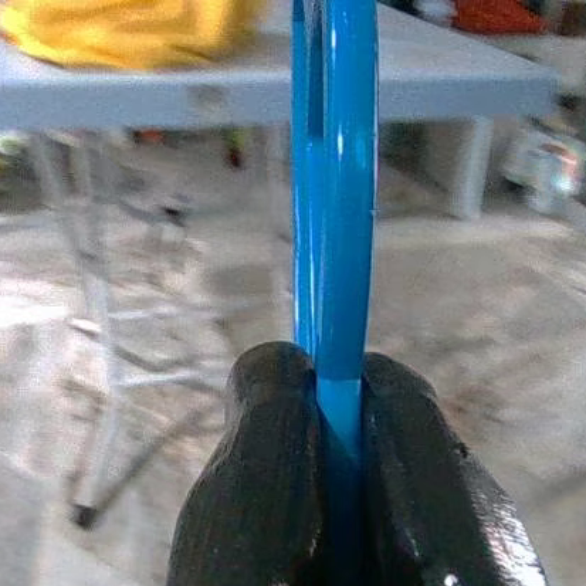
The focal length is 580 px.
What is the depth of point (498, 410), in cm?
120.2
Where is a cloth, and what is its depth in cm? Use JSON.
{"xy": [121, 34], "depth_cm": 50.6}
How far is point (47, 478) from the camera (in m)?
1.038
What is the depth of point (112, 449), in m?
1.097
